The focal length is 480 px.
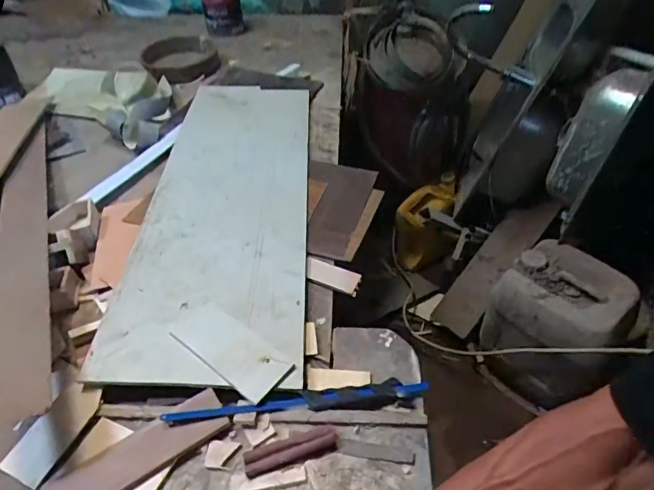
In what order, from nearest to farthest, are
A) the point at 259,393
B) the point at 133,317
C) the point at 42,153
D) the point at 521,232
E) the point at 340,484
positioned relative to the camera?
the point at 340,484 → the point at 259,393 → the point at 133,317 → the point at 42,153 → the point at 521,232

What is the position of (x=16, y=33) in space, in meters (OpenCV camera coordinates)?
(-0.736, -0.503, 1.129)

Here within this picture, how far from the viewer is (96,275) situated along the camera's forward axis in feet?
2.215

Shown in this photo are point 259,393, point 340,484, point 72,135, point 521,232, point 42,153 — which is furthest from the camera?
point 521,232

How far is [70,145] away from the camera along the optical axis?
950mm

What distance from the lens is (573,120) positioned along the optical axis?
1154mm

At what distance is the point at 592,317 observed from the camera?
1.058 metres

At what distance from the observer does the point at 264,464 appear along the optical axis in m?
0.494

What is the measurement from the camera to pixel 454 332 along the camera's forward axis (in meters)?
1.489

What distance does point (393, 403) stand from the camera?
55.1cm

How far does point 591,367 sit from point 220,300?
87.3 centimetres

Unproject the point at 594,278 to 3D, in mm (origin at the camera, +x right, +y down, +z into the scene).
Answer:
(632, 80, 1128)

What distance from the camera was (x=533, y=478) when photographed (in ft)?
1.050

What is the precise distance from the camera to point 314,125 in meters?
0.985

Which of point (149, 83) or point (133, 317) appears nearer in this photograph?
point (133, 317)

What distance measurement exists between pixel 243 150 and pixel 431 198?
80.9 cm

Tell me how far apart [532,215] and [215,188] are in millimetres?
1016

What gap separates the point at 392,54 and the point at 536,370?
89.9 centimetres

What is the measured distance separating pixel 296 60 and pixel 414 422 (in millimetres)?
900

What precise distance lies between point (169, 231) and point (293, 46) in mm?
673

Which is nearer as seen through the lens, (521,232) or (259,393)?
(259,393)

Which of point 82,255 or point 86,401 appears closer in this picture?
point 86,401

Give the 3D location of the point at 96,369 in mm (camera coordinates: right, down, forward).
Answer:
(-268, 145, 555)
